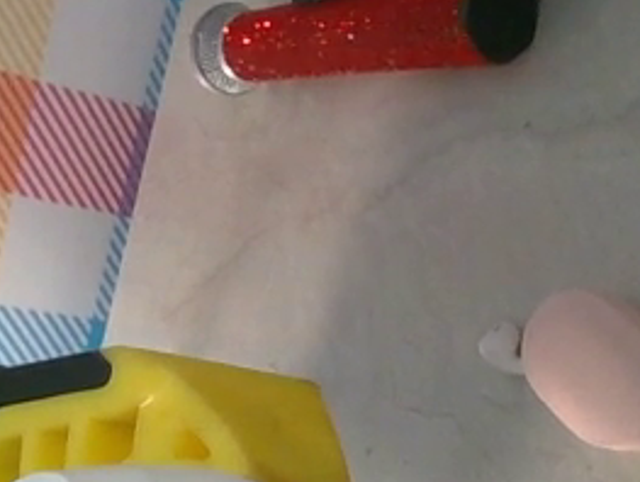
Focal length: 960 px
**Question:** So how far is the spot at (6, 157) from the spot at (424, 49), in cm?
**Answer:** 40.3 cm.

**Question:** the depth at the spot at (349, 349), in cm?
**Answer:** 46.1 cm.

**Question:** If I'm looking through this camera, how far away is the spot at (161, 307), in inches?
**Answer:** 24.9 in.

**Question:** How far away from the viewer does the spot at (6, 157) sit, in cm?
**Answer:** 69.8 cm.

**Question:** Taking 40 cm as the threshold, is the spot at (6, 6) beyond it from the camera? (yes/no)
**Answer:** Yes.

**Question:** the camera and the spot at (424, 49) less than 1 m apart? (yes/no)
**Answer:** Yes.

